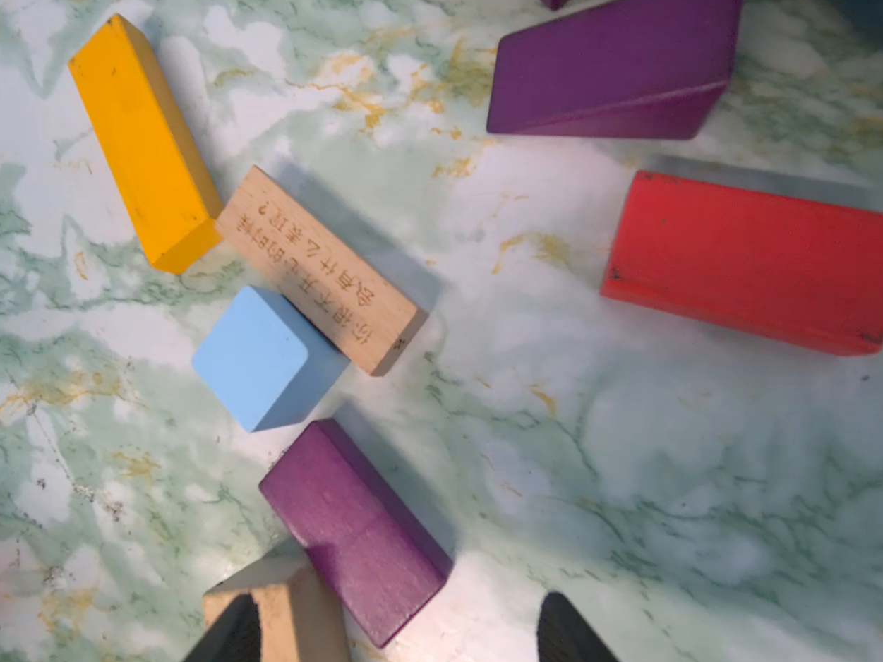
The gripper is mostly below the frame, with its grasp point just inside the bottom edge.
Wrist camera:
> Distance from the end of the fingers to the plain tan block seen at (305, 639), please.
Around 5.5 centimetres, I'd say.
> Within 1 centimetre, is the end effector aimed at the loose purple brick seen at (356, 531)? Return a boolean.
false
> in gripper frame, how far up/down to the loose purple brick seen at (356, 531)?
It's 2.2 centimetres down in the gripper's frame.
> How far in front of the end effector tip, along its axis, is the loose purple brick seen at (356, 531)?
Approx. 4.3 centimetres.
